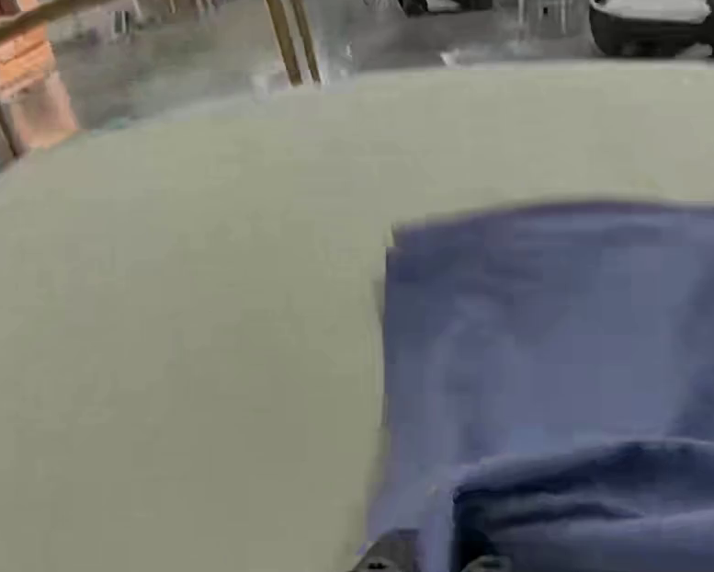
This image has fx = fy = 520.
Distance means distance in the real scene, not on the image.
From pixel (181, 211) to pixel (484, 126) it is 36 cm.
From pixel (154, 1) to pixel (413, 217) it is 679 cm.
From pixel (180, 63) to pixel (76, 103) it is 89 cm.
